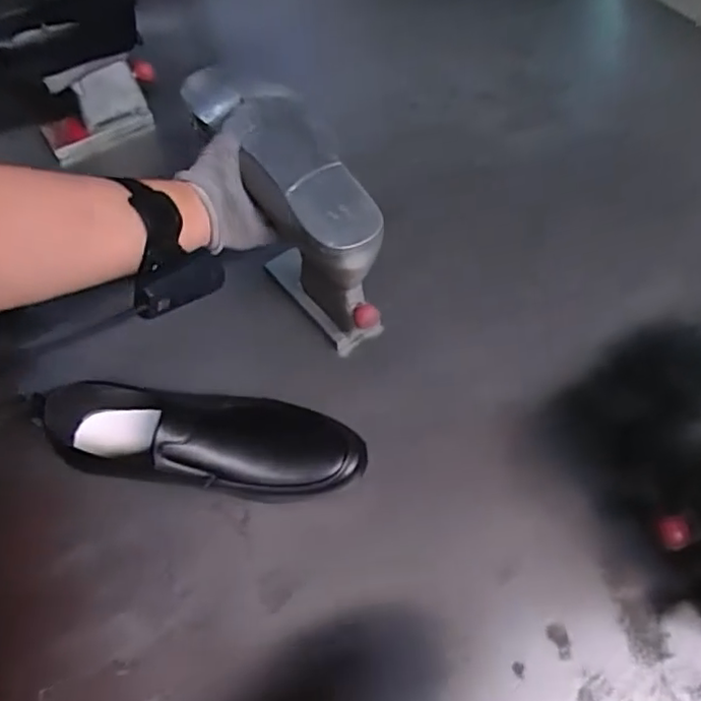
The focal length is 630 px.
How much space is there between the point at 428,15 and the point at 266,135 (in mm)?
698

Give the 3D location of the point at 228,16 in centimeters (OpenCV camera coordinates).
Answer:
(-21.9, -59.7, 112.5)

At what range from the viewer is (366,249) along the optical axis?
0.54 meters

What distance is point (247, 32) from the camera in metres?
1.14

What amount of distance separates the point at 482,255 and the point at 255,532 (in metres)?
0.43

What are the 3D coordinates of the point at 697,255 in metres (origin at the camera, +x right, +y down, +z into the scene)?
(0.401, -0.110, 0.726)

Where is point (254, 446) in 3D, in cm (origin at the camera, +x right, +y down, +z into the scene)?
(-8.4, 8.4, 55.0)

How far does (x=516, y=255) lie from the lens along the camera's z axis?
76.1cm

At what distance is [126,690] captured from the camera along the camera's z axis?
1.651 ft

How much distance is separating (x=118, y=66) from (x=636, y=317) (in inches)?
26.94

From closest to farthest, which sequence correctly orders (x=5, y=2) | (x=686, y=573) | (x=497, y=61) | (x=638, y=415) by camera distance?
(x=686, y=573) < (x=638, y=415) < (x=5, y=2) < (x=497, y=61)

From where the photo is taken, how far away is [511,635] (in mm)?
515

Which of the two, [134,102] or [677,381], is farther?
[134,102]

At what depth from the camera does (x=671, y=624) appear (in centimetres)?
51.9

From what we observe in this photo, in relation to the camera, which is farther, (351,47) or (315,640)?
(351,47)

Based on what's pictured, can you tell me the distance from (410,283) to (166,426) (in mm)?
355

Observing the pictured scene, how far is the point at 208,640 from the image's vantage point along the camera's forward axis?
521mm

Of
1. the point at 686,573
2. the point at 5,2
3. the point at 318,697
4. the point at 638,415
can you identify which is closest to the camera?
the point at 318,697

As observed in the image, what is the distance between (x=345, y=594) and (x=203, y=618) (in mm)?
122

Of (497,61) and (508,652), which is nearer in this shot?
(508,652)

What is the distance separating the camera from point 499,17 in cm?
110.8

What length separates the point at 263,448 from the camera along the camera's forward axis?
551mm

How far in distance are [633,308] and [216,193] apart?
44.4 cm
